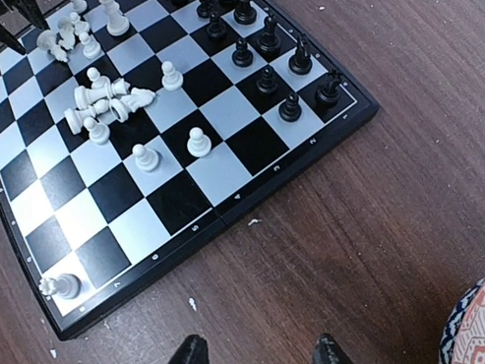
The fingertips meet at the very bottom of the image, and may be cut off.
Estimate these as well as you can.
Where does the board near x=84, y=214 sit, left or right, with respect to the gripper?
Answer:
Left
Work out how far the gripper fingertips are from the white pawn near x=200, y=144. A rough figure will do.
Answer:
Roughly 147 millimetres
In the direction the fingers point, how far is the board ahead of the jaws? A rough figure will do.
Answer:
Roughly 114 millimetres
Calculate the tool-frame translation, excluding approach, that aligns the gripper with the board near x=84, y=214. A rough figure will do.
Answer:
Left 117 millimetres / down 23 millimetres
